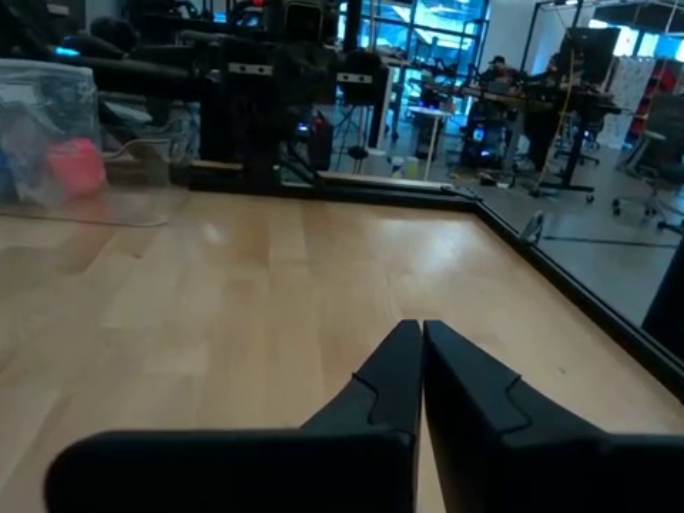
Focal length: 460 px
distance from camera to point (372,80): 57.4 cm.
point (429,43) ↔ point (133,395) distance: 464.8 cm.
closer to viewer point (669,258) vs point (460,364): Point (460,364).
point (429,43) camera distance: 434.2 cm.
point (557,244) depth from viewpoint: 312.3 cm.
estimated depth of point (549,375): 38.6 cm.
distance from camera to point (133,395): 31.5 cm.
measured distance point (557,244) to point (460,364): 338.9 cm.
